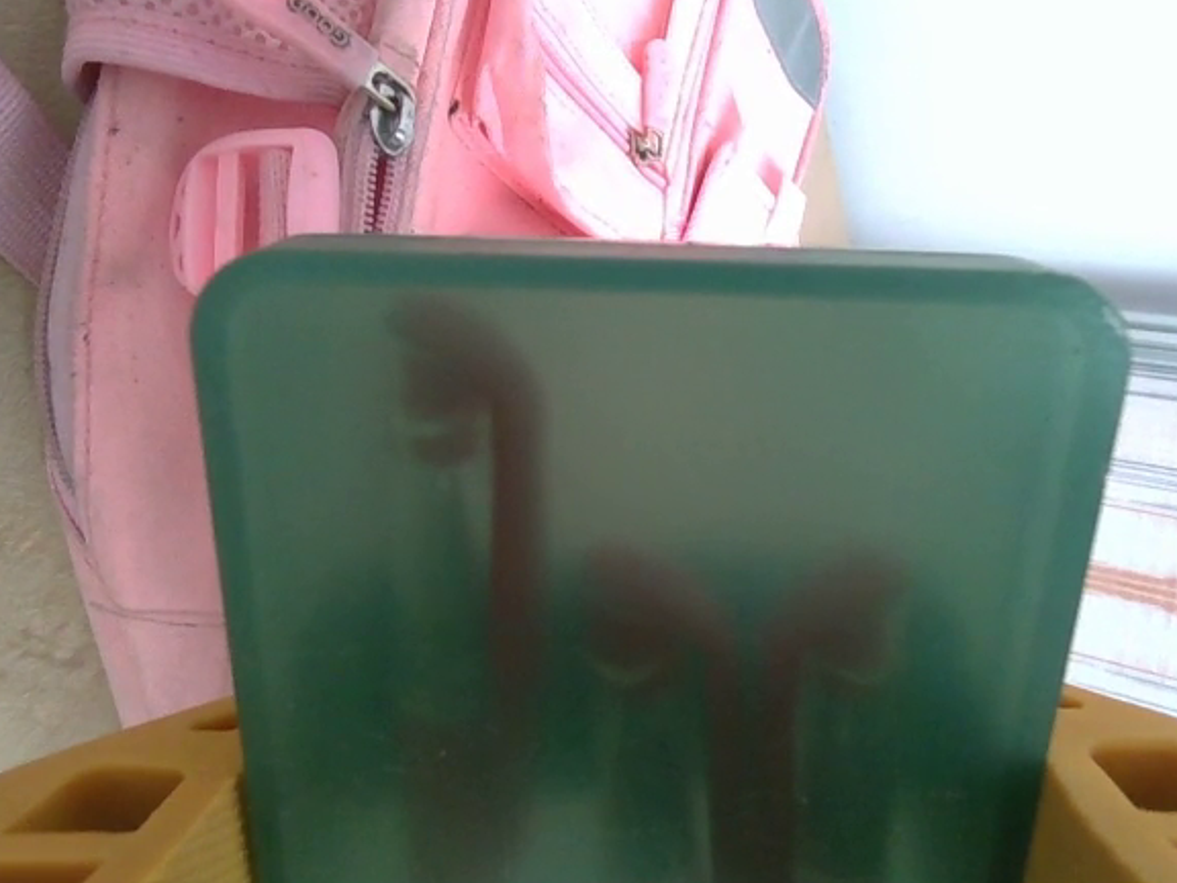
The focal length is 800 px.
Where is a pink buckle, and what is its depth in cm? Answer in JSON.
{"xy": [258, 189], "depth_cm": 14.6}
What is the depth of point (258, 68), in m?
0.143
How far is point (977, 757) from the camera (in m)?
0.062
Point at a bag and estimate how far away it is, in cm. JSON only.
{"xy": [280, 84], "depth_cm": 14.5}
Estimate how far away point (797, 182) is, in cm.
37.7
